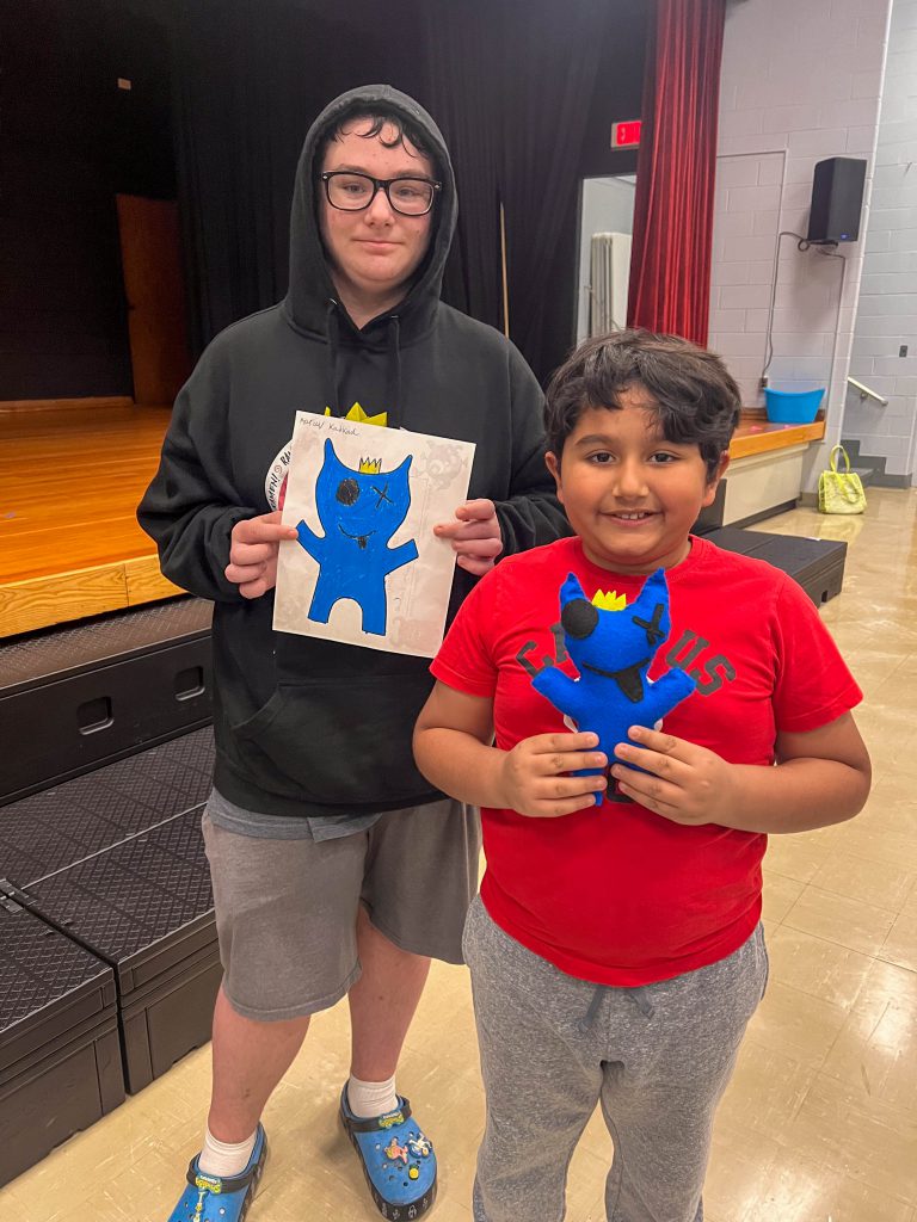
(1) Which one's nearer, the red t-shirt or the gray shorts? Reply in plain English.
Solution: Comparing the red t-shirt and the gray shorts, the smaller distance from the camera belongs to the red t-shirt.
(2) width of the red t-shirt? Report lengths in meters. Reply in plain English.
Solution: The real width of the red t-shirt is roughly 0.47 meters.
(3) the hoodie hood how wide
Report lengths in meters. Reply in plain English.
Solution: The width of the hoodie hood is 0.19 meters.
(4) The length of the blue felt monster plush at pixel (613,666) is what? Report lengths in meters. Reply in plain English.
Solution: The longest measurement of the blue felt monster plush at pixel (613,666) is around 0.22 meters.
(5) From the camera's point of view, is the black hoodie or the blue felt monster plush at pixel (613,666) farther away? Reply in plain English.
Solution: Comparing how far the blue felt monster plush at pixel (613,666) and the black hoodie are from the camera, the farther is the black hoodie.
